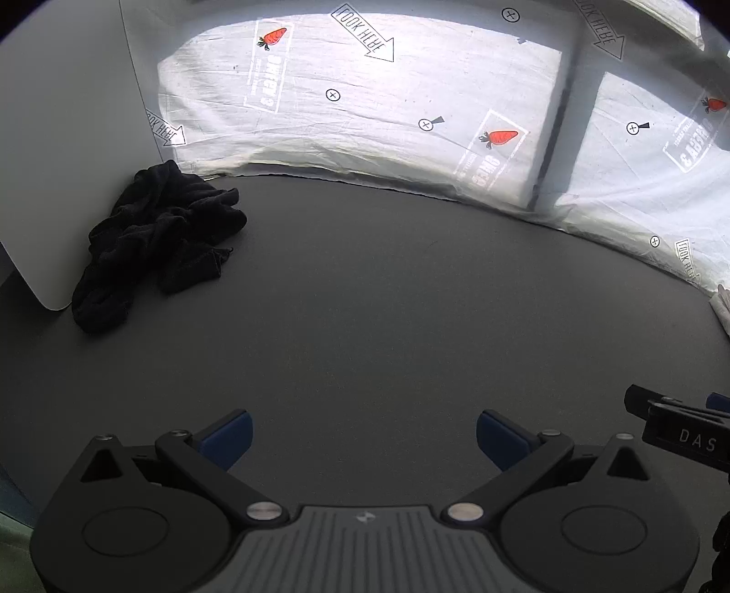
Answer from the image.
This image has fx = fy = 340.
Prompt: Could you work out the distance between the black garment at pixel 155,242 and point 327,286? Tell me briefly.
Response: approx 268 mm

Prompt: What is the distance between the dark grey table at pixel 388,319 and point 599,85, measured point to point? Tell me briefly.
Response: Around 549 mm.

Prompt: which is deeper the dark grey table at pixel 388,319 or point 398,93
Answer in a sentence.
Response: Point 398,93, it's more distant.

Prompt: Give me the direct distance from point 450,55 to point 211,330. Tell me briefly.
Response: Approximately 576 mm.

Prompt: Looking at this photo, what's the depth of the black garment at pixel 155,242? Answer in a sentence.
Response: I'd say 422 mm.

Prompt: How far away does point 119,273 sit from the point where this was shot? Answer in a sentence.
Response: It's 414 mm away.

